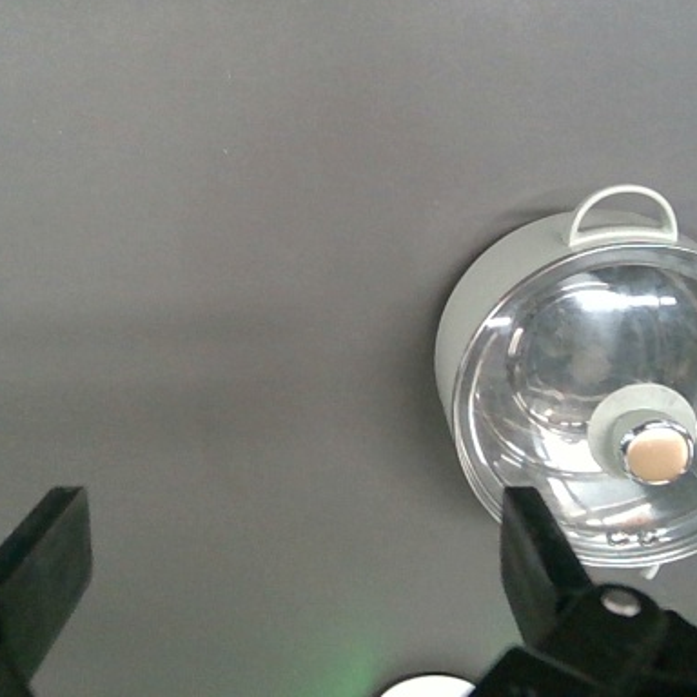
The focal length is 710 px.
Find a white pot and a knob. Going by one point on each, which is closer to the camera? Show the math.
White pot: pixel (469, 316), depth ≈ 51.1 cm
Knob: pixel (654, 452), depth ≈ 42.5 cm
Depths: 42.5 < 51.1
Closer to the camera: knob
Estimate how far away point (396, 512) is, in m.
0.653
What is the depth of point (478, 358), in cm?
48.3
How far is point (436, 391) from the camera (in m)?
0.625
